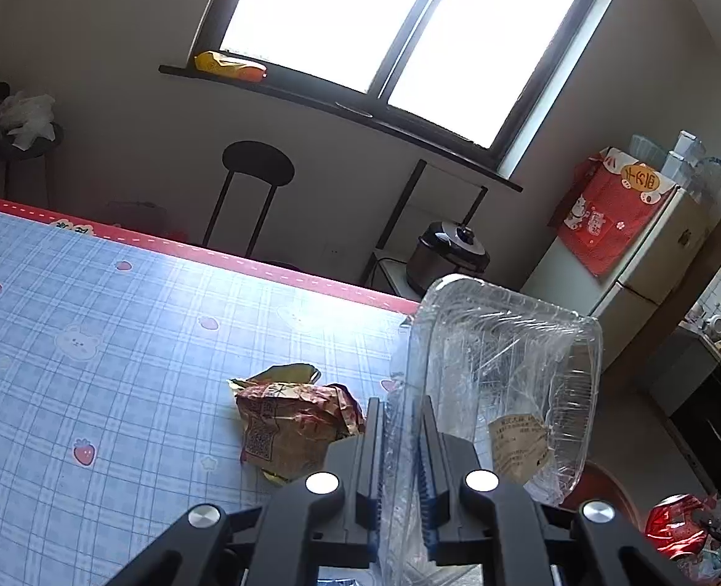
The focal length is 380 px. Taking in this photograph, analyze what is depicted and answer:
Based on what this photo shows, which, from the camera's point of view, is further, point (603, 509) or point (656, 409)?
point (656, 409)

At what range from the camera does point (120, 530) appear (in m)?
0.24

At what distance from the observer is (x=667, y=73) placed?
50.04 inches

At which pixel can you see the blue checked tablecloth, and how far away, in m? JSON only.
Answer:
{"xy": [89, 354], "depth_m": 0.366}

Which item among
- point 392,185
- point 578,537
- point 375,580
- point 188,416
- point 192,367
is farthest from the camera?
point 392,185

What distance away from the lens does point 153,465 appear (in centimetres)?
30.4

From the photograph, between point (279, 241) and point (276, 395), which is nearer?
point (276, 395)

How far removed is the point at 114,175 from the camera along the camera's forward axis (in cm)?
112.3

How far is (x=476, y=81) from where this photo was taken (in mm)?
1423

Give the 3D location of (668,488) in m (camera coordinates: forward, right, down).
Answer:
(1.665, 2.051, 1.300)

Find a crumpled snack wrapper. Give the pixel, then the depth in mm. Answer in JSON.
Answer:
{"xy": [292, 421], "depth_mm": 339}

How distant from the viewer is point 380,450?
0.09 m

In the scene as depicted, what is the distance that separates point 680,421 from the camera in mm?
2205

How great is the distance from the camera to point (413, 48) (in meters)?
1.25

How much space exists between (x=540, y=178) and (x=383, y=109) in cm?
81.6

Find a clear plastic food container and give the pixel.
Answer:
[511, 391]

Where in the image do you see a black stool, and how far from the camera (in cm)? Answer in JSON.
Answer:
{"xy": [259, 162], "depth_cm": 111.6}

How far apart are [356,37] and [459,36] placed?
43.2 cm

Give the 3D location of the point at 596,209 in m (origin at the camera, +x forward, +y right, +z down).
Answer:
(1.457, 1.059, -0.399)

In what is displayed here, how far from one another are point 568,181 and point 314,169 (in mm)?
1222

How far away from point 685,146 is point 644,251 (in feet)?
1.74
